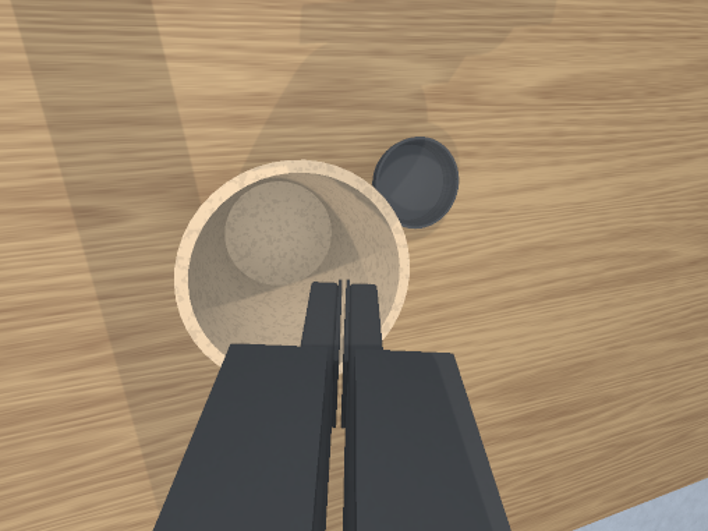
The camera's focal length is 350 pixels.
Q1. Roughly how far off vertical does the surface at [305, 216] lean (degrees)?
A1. ~90°

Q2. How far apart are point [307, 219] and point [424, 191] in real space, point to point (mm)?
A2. ~78 mm

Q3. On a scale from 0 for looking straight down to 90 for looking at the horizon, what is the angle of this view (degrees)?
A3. ~23°

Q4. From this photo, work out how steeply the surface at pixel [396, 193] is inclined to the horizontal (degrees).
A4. ~0°

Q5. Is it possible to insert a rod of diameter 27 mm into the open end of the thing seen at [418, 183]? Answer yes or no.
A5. yes

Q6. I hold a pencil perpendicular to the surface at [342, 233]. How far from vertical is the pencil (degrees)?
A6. ~84°

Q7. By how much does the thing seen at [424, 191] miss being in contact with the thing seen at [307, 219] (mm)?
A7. ~23 mm

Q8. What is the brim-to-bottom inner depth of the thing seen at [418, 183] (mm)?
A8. ~12 mm

